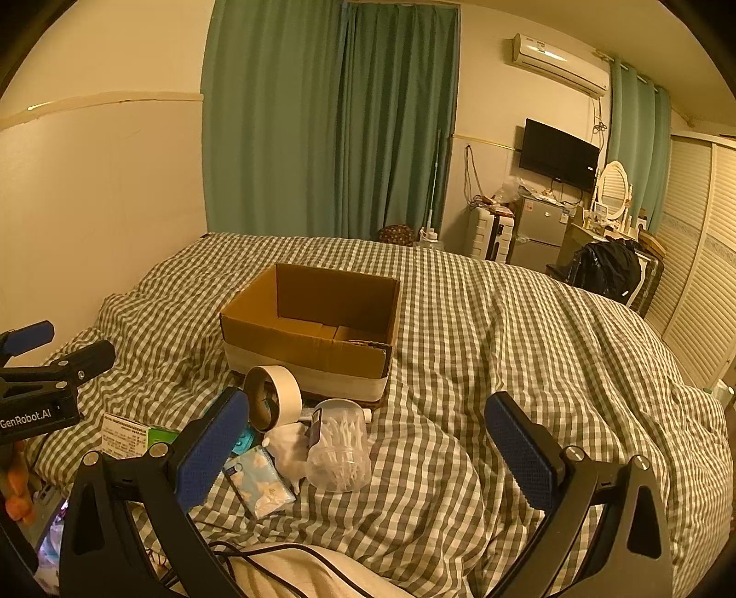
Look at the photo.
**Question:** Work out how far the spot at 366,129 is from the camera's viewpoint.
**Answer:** 2.00 m.

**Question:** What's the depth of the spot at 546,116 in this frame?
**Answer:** 1.56 m.

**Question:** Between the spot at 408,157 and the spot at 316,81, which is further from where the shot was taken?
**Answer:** The spot at 408,157.

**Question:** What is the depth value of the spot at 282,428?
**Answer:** 0.28 m.

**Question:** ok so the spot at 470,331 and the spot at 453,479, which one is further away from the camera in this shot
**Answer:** The spot at 470,331.

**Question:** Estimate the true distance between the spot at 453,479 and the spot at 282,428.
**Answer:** 0.20 m.

